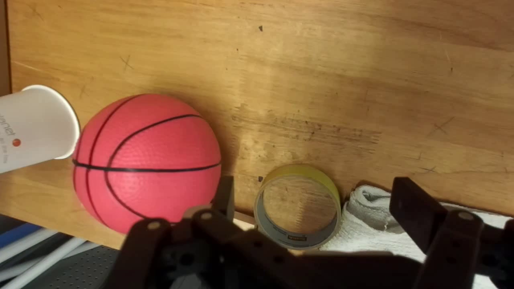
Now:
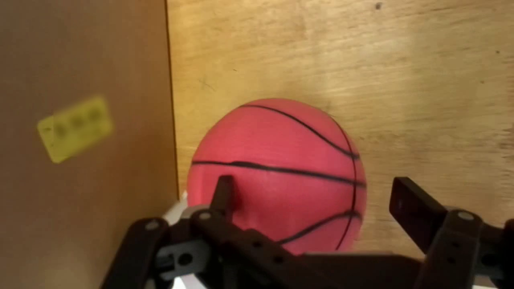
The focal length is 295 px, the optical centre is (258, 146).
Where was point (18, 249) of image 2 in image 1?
out of view
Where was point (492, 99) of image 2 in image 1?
[224, 79]
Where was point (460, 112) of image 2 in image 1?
[205, 83]
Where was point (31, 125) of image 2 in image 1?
out of view
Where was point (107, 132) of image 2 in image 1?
out of view
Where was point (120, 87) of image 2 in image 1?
out of view
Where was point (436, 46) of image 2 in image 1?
[194, 29]
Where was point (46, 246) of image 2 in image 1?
out of view
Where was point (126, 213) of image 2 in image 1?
out of view
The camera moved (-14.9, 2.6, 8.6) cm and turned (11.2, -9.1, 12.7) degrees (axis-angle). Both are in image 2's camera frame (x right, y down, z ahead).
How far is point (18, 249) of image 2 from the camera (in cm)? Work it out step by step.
In image 1: out of view, so can't triangulate
Depth ≈ 14.7 cm
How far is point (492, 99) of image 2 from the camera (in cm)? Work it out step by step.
In image 1: (224, 79)
Lens distortion: small
Corrected for the turn = (224, 79) rotated by (-11.2, 9.1, -12.7) degrees = (264, 141)
Parallax in x = 264 − 492 = -228 px
Pixels from centre = 264 − 258 = 6 px
Depth = (focal length × move right − pixels from centre × move ahead) / parallax = (295 × (-14.9) − 6 × 8.6) / (-228) = (-4395.5 − 51.6) / (-228) = -4447.1 / (-228) = 19.5 cm
